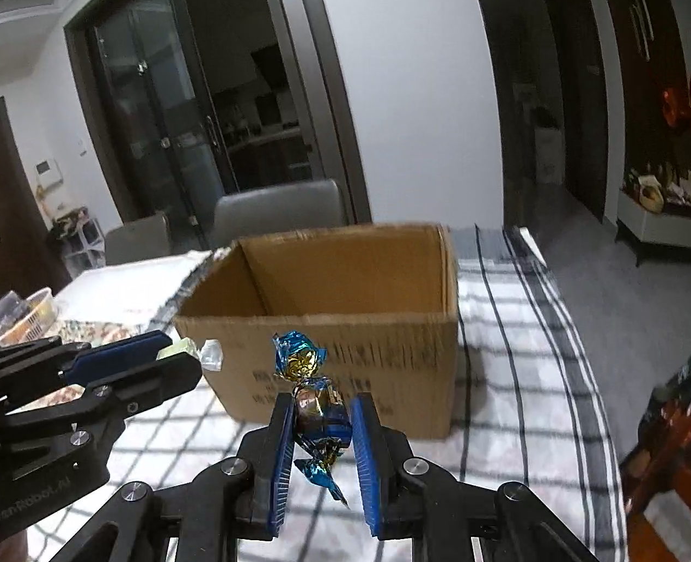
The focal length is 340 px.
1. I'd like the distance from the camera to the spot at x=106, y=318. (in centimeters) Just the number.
63.6
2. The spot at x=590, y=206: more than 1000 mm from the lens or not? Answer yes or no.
Yes.
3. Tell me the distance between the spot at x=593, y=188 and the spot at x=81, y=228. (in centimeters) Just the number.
388.1
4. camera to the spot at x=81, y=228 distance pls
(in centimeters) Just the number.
173.8
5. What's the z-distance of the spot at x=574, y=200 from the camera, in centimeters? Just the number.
251.0
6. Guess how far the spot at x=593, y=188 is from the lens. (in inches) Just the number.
85.3
